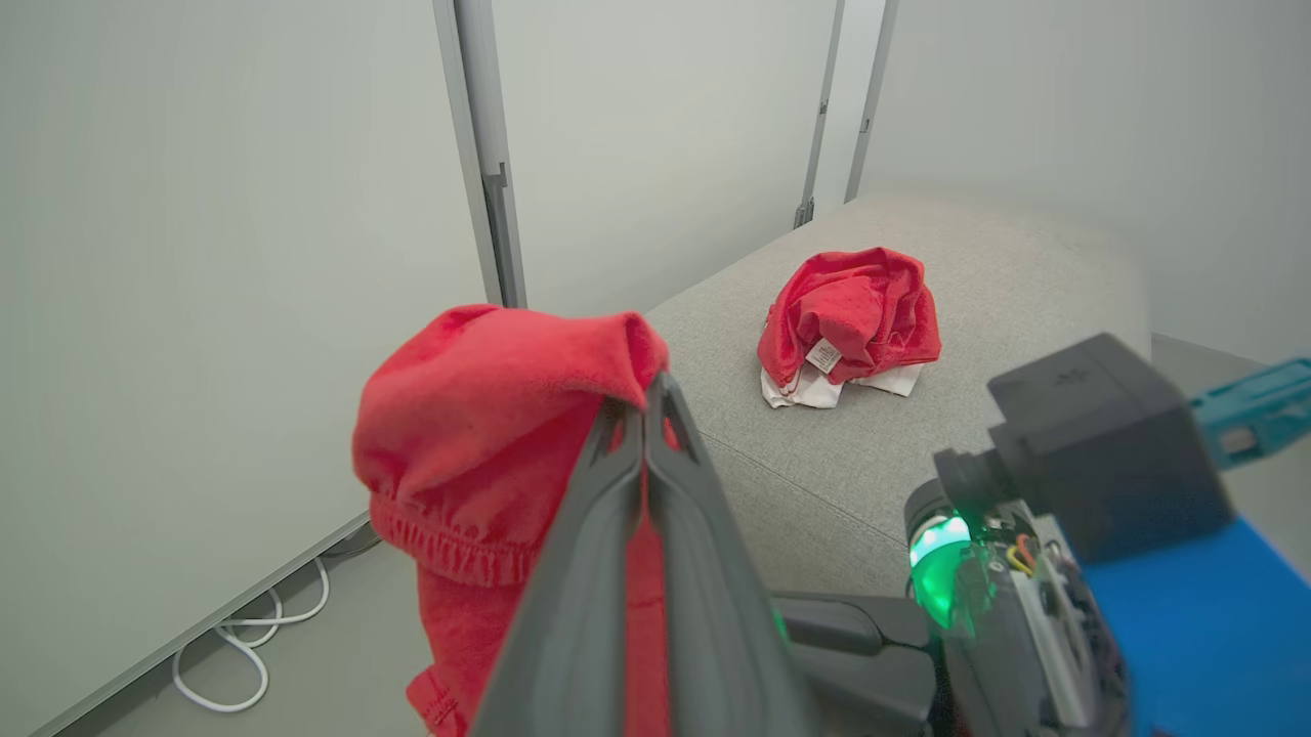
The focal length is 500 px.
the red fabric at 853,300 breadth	15.4 centimetres.
